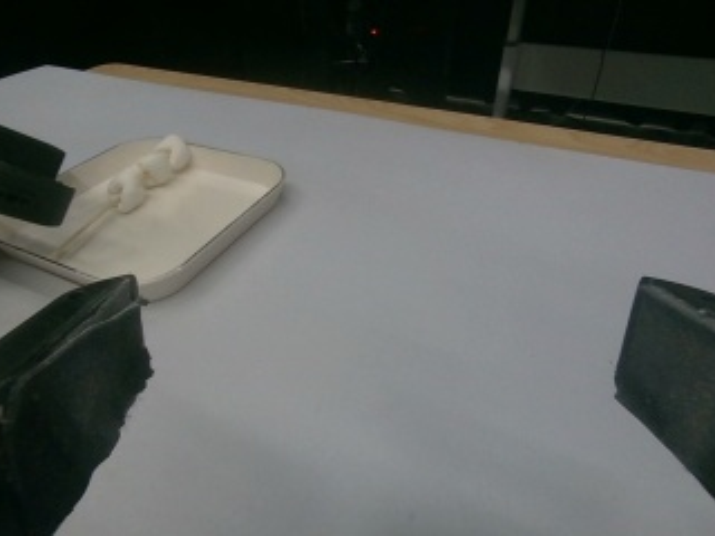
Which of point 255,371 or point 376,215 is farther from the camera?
point 376,215

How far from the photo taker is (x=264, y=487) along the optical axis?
173 mm

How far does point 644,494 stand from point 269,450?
135 mm

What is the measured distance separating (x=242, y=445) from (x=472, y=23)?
1676 mm

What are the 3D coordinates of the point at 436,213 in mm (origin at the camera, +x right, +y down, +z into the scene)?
(51, -36, 319)

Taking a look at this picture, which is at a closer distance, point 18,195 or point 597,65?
point 18,195

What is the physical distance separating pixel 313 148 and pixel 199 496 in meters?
0.291

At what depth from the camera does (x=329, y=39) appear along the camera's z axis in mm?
1715

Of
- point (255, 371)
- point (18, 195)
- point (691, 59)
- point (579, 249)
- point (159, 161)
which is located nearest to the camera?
point (255, 371)

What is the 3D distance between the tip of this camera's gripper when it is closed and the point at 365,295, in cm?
14.3

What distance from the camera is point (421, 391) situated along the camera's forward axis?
0.208 m

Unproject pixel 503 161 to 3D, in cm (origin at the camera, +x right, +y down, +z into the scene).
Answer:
(11.2, -8.2, 37.9)

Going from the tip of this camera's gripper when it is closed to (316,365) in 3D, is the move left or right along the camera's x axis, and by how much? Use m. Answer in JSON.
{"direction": "left", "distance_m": 0.021}

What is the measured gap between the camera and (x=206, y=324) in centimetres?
23.8

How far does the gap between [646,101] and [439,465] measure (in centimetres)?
161.8

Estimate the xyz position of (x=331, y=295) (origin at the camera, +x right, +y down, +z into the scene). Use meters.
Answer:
(-0.014, 0.015, 0.255)

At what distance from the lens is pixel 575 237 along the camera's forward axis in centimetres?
29.8

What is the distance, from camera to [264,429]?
0.192 m

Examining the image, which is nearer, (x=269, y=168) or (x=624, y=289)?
(x=624, y=289)

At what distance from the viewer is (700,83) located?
1378mm

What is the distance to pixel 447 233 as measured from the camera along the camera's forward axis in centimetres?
30.2

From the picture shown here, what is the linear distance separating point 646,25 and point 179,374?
1.607 meters

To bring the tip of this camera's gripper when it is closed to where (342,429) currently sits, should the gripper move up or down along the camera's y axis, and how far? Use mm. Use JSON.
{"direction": "down", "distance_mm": 58}

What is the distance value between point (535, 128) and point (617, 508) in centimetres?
38.7

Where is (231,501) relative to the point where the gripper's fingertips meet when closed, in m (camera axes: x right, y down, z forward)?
(-0.047, 0.076, 0.056)

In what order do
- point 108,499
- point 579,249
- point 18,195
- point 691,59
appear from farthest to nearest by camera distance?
1. point 691,59
2. point 579,249
3. point 18,195
4. point 108,499

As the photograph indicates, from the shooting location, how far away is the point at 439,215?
31.8cm
